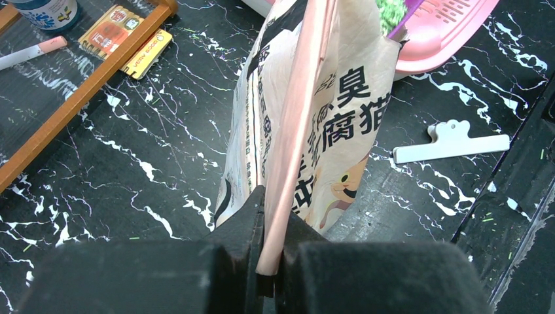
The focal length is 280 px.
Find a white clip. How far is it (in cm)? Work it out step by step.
Position in the image: (451, 144)
Opposite edges: (448, 121), (452, 156)
Size in the image = sqrt((452 - 448)^2 + (156 - 121)^2) = 35 px
Real size ≈ 4.5 cm
Depth = focal length * real size / size in the image = 280 * 4.5 / 35 = 36.0 cm
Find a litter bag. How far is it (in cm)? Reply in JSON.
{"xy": [311, 97], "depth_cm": 8.9}
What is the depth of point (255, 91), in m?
0.174
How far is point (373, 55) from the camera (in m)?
0.168
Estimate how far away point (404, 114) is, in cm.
37.4
